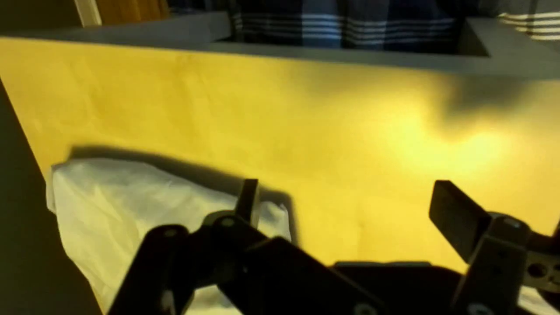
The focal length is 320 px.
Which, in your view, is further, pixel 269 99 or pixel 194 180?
pixel 194 180

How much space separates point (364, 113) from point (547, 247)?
122mm

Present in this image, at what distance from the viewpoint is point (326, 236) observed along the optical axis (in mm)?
273

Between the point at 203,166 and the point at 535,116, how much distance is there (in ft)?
0.812

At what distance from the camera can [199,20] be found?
582 mm

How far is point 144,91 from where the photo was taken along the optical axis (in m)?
0.291

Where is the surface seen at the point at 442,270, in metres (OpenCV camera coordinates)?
(0.047, 0.033, 0.094)

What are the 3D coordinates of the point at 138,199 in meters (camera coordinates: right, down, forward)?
(-0.131, 0.037, 0.294)

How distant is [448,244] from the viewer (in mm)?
225

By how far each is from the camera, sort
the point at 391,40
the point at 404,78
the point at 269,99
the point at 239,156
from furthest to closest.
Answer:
the point at 391,40
the point at 239,156
the point at 269,99
the point at 404,78

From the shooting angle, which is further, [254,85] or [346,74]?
[254,85]

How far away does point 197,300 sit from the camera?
12.79 inches

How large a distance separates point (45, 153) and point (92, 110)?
153 millimetres

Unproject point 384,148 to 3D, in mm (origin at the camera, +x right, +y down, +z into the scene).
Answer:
(69, -7, 214)

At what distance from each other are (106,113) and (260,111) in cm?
18.5

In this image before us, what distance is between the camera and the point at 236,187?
0.969 ft

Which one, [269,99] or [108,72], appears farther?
[108,72]

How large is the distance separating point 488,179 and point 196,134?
0.736 feet

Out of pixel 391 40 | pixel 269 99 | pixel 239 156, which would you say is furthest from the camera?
pixel 391 40

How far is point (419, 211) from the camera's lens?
223 millimetres

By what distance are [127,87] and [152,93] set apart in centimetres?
3.0

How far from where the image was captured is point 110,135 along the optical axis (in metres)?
0.344

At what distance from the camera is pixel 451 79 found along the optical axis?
178 mm
